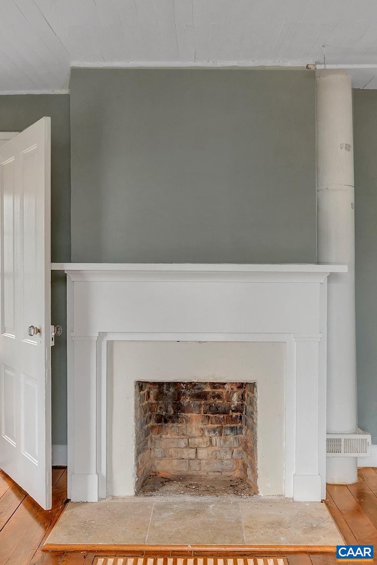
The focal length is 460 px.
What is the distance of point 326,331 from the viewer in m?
2.66

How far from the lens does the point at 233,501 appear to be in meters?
2.61

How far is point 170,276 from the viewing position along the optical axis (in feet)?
8.41

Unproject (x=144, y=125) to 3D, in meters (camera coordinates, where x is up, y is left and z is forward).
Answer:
(0.93, 0.26, 2.71)

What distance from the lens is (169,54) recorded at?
8.45 ft

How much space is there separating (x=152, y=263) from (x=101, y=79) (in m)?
1.15

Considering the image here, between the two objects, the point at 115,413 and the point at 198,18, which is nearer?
the point at 198,18

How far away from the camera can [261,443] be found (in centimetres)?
267

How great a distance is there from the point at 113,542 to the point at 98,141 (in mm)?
2163

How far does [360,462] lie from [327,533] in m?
0.92

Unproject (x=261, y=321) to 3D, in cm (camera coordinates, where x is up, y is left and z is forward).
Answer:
(-22, -42, 261)

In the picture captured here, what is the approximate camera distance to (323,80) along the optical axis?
9.16 ft

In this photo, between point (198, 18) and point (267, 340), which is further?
point (267, 340)

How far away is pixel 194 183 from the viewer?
2.71 m

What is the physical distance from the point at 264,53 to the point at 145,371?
193 cm

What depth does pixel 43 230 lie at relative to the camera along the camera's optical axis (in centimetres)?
244

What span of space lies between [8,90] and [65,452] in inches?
95.4

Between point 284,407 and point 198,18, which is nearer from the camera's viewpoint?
point 198,18

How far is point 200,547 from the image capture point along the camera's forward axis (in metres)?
2.18

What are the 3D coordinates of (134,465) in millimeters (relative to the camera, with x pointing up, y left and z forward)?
(-1070, 315, 2676)

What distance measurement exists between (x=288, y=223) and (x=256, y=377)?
0.93 metres
